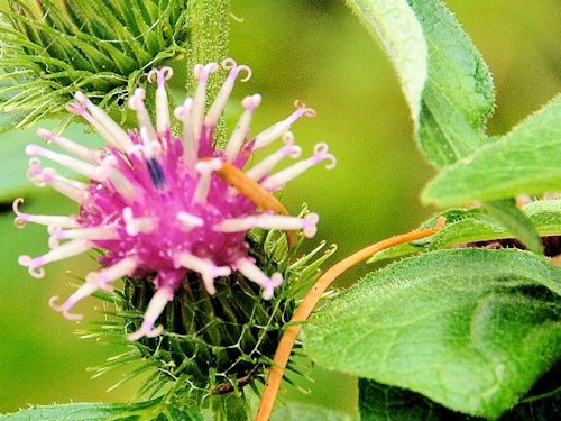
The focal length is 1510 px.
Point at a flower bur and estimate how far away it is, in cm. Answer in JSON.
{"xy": [166, 195], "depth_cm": 12.0}
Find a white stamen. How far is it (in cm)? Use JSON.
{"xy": [270, 223], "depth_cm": 11.9}
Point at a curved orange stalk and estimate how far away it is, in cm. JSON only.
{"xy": [254, 193], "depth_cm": 12.0}
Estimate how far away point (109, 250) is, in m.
0.122
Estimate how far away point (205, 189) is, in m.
0.119
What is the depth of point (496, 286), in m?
0.116
